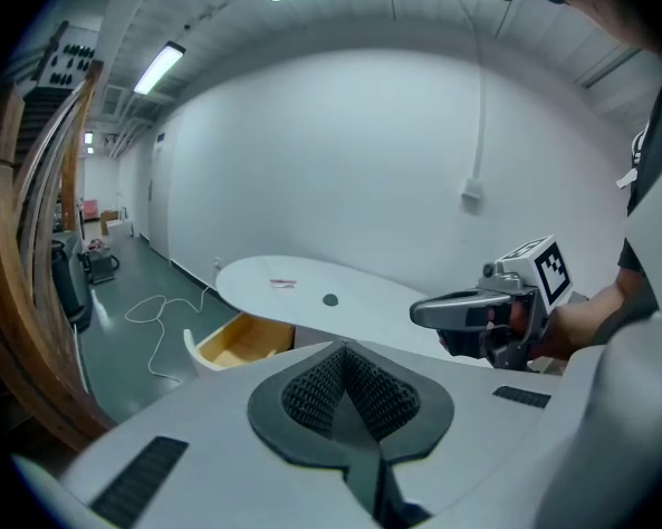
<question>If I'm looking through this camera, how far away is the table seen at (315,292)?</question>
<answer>The camera is 65.1 cm from the table seen at (315,292).</answer>
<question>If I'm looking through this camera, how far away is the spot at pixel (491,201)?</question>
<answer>The camera is 62.4 cm from the spot at pixel (491,201).</answer>
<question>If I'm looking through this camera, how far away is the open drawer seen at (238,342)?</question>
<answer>The camera is 61.0 cm from the open drawer seen at (238,342).</answer>
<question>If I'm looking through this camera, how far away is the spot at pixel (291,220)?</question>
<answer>The camera is 105.1 cm from the spot at pixel (291,220).</answer>
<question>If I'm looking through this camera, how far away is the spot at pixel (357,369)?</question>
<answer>The camera is 8.8 cm from the spot at pixel (357,369).</answer>
